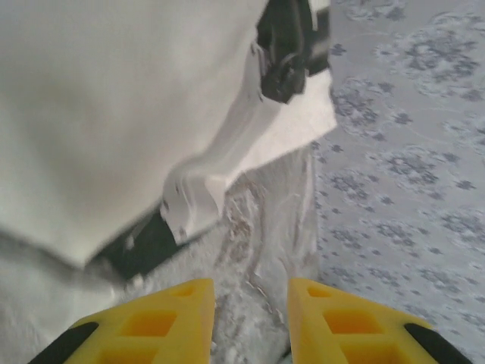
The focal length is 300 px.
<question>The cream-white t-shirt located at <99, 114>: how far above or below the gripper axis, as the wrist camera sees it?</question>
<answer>Up by 5.0cm.</answer>
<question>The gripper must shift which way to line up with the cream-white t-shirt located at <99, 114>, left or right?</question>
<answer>Left.</answer>
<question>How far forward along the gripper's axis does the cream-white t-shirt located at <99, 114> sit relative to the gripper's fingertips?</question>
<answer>Roughly 3.0cm.</answer>
